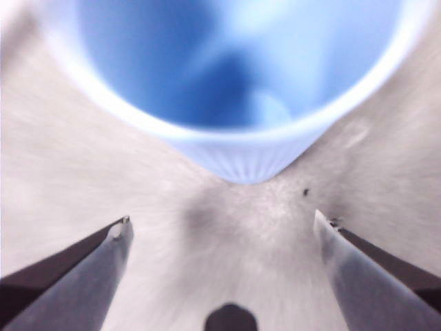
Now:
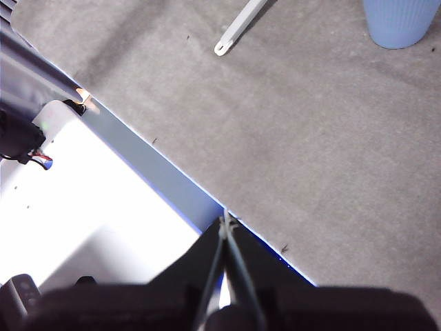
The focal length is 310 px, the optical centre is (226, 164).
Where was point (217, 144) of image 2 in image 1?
out of view
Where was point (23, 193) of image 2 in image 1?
out of view
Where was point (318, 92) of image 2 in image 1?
hidden
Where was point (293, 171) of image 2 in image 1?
out of view
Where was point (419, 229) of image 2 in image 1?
out of view
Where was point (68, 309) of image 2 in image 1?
on the gripper
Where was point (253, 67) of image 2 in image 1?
out of view
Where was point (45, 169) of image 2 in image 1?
out of view
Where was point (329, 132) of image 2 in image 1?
out of view
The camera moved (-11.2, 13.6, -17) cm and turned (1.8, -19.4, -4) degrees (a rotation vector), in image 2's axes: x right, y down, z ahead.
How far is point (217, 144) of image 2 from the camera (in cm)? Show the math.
Match in image 1: out of view, so can't triangulate
Estimated depth ≈ 37.4 cm
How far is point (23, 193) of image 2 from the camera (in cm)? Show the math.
Match in image 1: out of view, so can't triangulate
Estimated depth ≈ 47.0 cm
